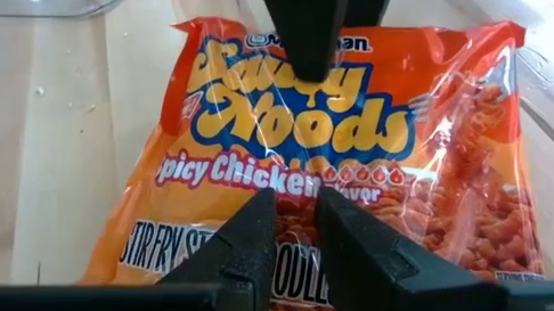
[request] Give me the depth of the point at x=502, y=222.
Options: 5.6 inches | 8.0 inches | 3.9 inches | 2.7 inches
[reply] 3.9 inches
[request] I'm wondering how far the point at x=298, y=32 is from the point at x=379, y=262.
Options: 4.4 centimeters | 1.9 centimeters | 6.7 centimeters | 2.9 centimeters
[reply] 6.7 centimeters
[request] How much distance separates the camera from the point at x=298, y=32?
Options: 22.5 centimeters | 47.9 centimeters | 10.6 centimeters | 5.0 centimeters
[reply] 10.6 centimeters
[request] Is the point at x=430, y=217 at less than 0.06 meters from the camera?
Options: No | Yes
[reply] No
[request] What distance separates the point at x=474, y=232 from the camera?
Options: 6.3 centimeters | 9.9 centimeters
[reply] 9.9 centimeters
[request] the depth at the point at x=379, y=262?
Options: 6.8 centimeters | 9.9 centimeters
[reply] 6.8 centimeters
